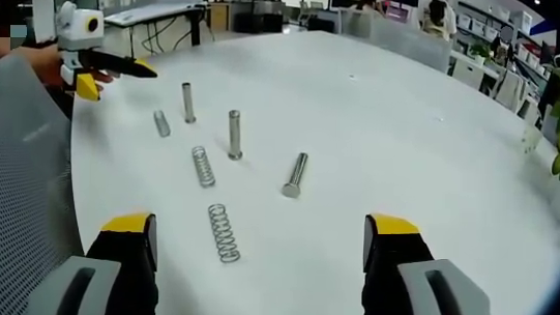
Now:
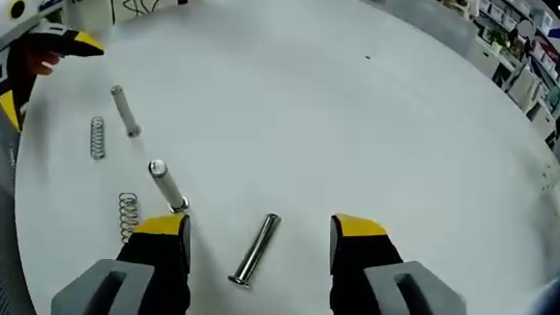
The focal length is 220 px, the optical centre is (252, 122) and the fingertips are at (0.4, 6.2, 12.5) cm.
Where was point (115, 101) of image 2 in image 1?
[183, 93]
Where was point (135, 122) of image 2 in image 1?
[192, 114]
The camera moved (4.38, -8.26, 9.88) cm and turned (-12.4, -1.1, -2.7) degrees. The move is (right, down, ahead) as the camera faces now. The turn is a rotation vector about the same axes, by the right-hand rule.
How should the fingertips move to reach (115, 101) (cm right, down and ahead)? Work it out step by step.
Same point in image 1: (183, 93)
Lens distortion: too large to triangulate
Depth by eye ~ 17.4 cm
Right of the camera ~ -12.7 cm
Down from the camera ~ -2.0 cm
Offset = (right, down, depth) - fingertips = (-12.7, -2.0, 17.4) - (0.4, 6.2, 12.5) = (-13.1, -8.2, 4.9) cm
Between the fingers? no
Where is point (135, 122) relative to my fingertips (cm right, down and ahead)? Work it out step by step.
Same point in image 1: (192, 114)
Lens distortion: too large to triangulate
Depth by eye ~ 20.6 cm
Right of the camera ~ -12.3 cm
Down from the camera ~ 0.0 cm
Offset = (right, down, depth) - fingertips = (-12.3, 0.0, 20.6) - (0.4, 6.2, 12.5) = (-12.7, -6.2, 8.1) cm
Between the fingers? no
